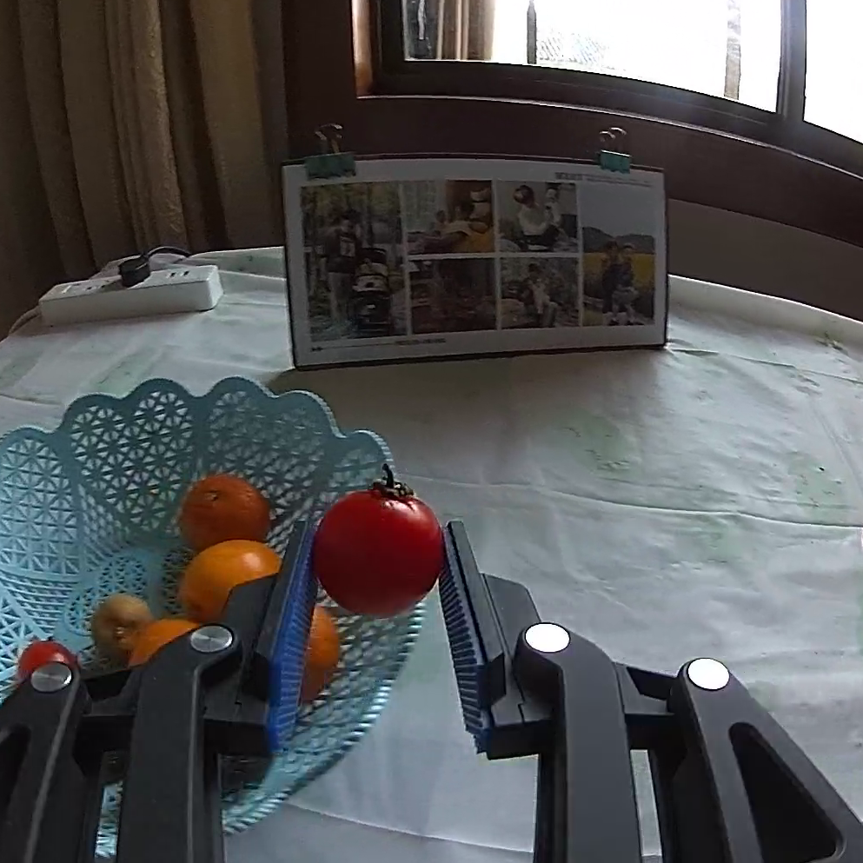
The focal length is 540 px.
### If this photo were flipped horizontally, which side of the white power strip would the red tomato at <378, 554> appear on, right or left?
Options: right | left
left

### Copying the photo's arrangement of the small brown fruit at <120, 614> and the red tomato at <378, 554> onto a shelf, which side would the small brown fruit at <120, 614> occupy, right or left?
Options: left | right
left

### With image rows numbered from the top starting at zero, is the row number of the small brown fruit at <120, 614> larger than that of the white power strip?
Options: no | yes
yes

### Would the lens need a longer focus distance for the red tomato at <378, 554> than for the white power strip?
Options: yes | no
no

